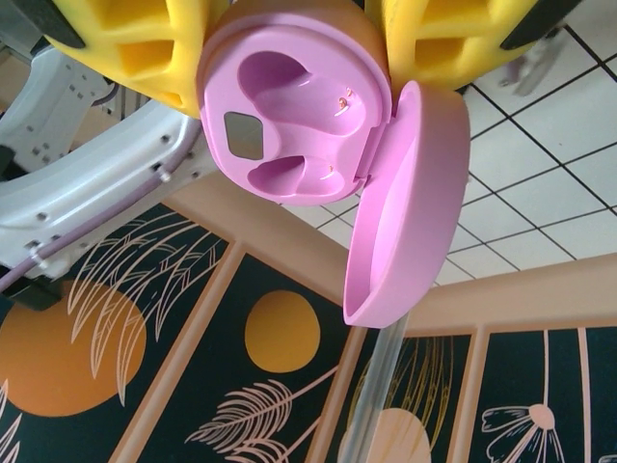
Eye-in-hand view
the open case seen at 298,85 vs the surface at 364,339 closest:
The open case seen at 298,85
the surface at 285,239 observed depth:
90 cm
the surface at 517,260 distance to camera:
68 cm
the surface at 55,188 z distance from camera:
24 cm
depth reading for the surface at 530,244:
62 cm
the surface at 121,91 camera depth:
71 cm
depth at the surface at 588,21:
34 cm
